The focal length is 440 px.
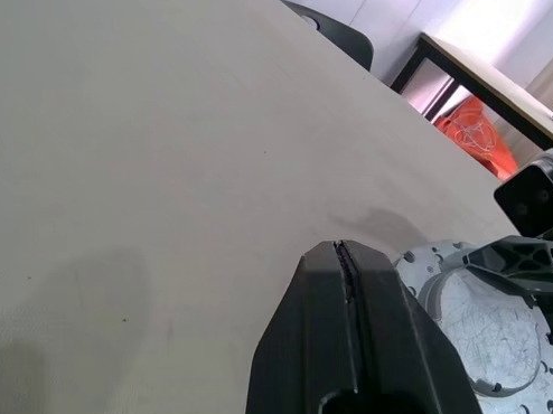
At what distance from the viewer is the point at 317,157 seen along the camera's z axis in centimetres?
33.2

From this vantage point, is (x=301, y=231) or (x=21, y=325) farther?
(x=301, y=231)

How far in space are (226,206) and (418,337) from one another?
176 millimetres

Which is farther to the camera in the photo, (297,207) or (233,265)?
(297,207)

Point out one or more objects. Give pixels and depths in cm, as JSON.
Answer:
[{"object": "lid", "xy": [494, 341], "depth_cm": 17.9}]

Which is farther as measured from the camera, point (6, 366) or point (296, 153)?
point (296, 153)

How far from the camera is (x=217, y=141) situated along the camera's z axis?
0.900 ft

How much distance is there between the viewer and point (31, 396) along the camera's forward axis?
12.5 cm

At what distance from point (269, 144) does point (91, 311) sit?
18.2 cm

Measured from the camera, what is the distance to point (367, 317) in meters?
0.067

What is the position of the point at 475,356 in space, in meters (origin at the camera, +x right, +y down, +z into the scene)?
(0.081, 0.061, 0.171)

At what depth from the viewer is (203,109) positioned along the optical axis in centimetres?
29.3

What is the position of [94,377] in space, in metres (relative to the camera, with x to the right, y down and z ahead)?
(-0.057, 0.054, 0.137)

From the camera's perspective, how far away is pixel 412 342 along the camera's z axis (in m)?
0.063

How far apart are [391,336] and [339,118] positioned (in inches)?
14.67

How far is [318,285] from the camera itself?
7.2 cm

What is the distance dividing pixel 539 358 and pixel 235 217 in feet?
0.517

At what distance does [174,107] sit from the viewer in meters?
0.275
